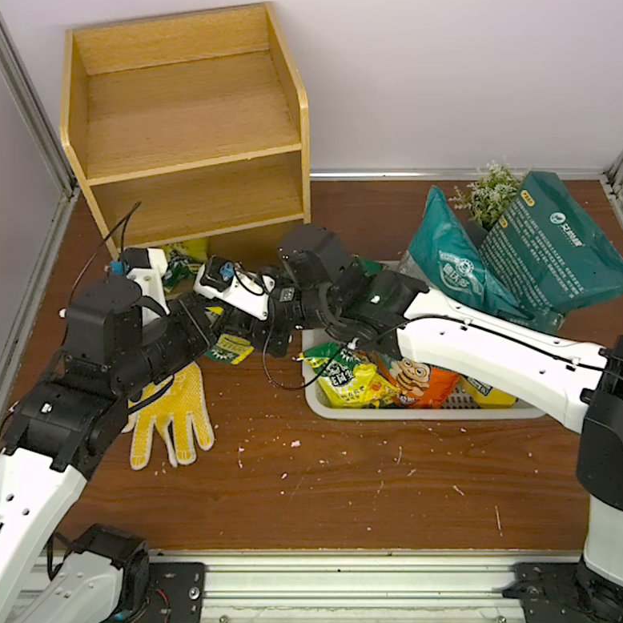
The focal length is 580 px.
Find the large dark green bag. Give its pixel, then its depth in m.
(548, 254), 0.775 m
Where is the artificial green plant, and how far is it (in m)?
(488, 198), 0.964 m
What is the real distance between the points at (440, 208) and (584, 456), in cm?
39.5
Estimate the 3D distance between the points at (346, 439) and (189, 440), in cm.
23.8
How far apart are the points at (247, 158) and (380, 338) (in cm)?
35.9
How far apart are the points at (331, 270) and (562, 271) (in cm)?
34.0
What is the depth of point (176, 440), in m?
0.869
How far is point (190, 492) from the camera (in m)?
0.845
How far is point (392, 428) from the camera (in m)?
0.893
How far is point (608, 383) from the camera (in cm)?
52.3
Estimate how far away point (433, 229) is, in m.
0.807
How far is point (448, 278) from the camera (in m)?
0.783
